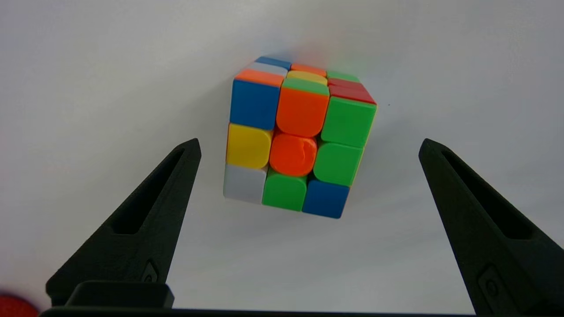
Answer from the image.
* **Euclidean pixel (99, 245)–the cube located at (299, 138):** 3 inches
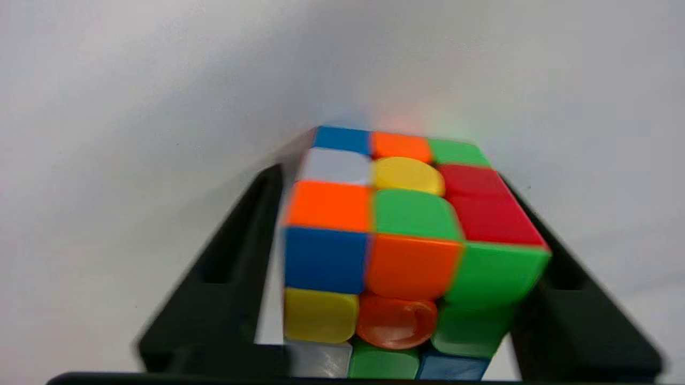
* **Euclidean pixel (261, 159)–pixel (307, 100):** 1 inch
